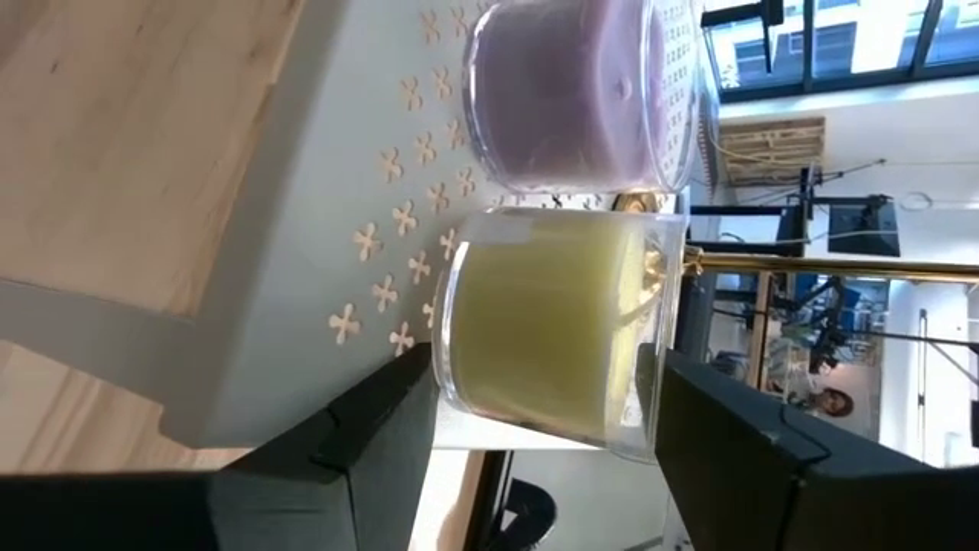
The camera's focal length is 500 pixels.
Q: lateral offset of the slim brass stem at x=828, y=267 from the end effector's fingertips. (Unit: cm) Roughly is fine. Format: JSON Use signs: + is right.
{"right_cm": 12}
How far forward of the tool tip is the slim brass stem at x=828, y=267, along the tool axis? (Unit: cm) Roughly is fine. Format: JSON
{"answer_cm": 8}
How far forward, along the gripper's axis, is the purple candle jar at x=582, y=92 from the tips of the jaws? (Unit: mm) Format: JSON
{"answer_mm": 13}
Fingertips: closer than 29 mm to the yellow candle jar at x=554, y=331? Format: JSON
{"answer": true}
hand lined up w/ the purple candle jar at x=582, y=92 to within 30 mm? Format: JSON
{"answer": false}
